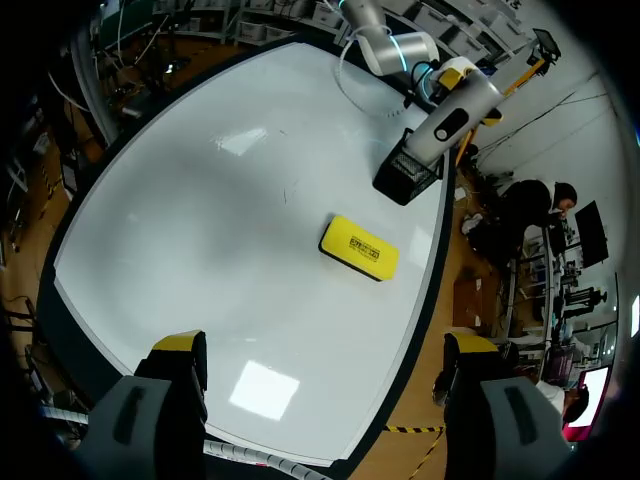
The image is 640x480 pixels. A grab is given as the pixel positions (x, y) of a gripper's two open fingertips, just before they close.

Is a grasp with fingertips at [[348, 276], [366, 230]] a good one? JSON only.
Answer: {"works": true}

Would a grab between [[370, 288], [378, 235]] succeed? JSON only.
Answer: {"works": true}

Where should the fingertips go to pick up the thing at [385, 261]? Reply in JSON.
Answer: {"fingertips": [[352, 283], [371, 229]]}

